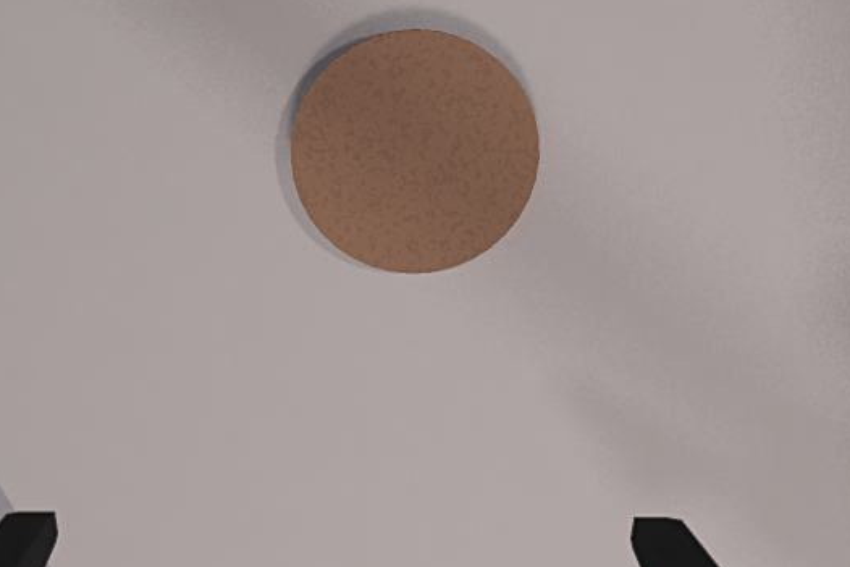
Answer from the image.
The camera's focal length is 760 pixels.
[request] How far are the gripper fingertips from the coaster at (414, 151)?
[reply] Around 21.5 cm
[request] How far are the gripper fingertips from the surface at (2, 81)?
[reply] Around 27.0 cm
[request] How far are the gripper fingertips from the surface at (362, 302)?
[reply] Around 22.8 cm
